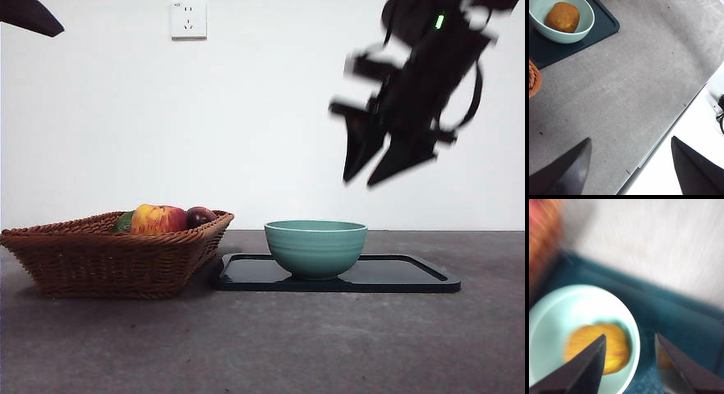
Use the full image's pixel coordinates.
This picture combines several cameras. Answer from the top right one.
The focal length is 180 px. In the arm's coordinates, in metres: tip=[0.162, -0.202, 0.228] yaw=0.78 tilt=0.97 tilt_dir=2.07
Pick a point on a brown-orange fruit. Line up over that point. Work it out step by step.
Brown-orange fruit: pixel (562, 17)
Spot straight below the gripper: (582, 183)
Offset right in the image ≈ -0.086 m
Offset up in the image ≈ 0.276 m
Image right, in the arm's axes = (cos(yaw), sin(yaw)) = (cos(0.78), sin(0.78)) = (0.711, 0.703)
Image up, in the arm's axes = (-sin(yaw), cos(yaw)) = (-0.703, 0.711)
Move = offset right * image right + offset up * image up = -0.086 * (0.711, 0.703) + 0.276 * (-0.703, 0.711) = (-0.255, 0.136) m
Goal = tip + move = (0.162, -0.202) + (-0.255, 0.136) = (-0.093, -0.066) m
Distance to move = sqrt((-0.255)^2 + 0.136^2) = 0.289 m
Lined up before the move (within 0.02 m)? 0.289 >= 0.02, so no
